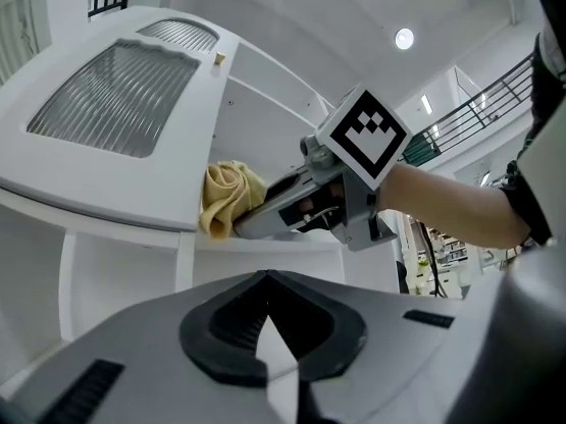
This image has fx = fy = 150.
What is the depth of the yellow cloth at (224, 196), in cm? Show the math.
True size ~ 5.4 cm
Endpoints: (205, 177), (241, 214)
Size in the image = sqrt((241 - 205)**2 + (214 - 177)**2) = 52 px
Distance = focal length * true size / size in the image = 150 * 5.4 / 52 = 15.6 cm
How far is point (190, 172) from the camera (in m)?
0.152
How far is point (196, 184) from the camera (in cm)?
15.2
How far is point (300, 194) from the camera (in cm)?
13.0
